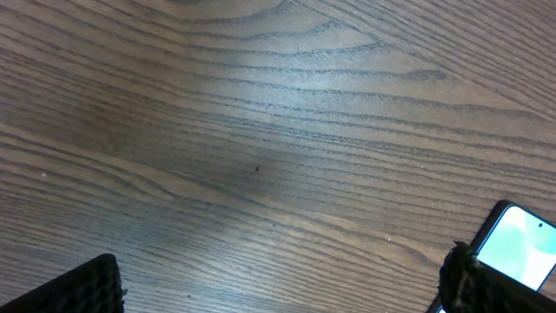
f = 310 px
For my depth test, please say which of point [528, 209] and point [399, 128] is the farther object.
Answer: point [528, 209]
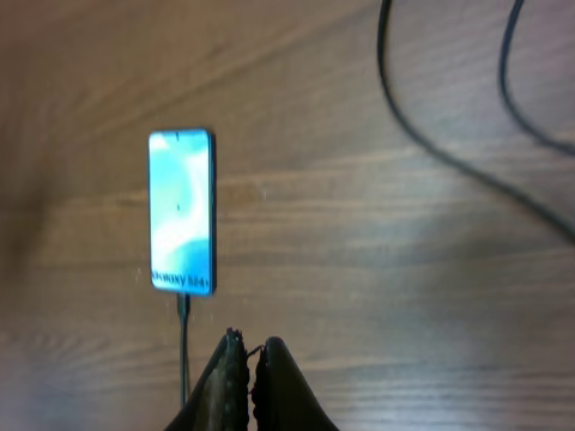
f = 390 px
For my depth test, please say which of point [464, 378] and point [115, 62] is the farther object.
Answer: point [115, 62]
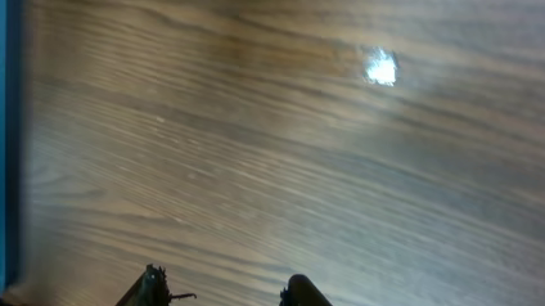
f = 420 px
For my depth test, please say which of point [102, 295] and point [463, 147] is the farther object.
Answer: point [102, 295]
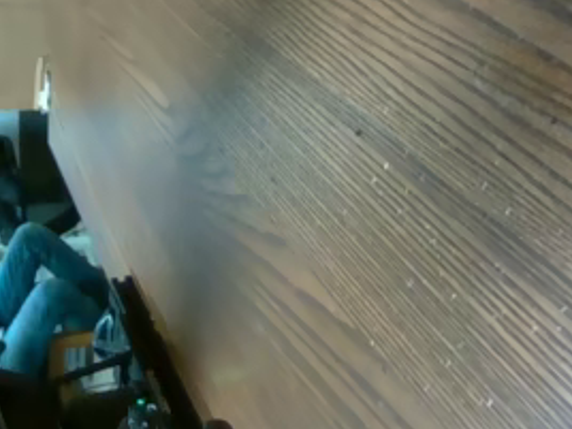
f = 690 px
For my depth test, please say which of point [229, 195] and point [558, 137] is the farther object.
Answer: point [229, 195]
